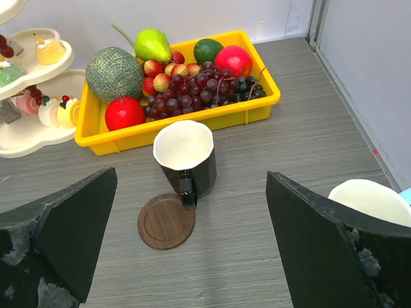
Quick one: depth of the black mug at 185,155 (cm)? Reply in plain English. About 37.8 centimeters.
What's the remaining forward stroke to the white-and-blue mug at 370,199 (cm)? Reply in plain English. Roughly 5.7 centimeters.
Lateral offset direction of the black mug at 185,155 relative to the TCP: left or right? Reply in plain English. Should be left.
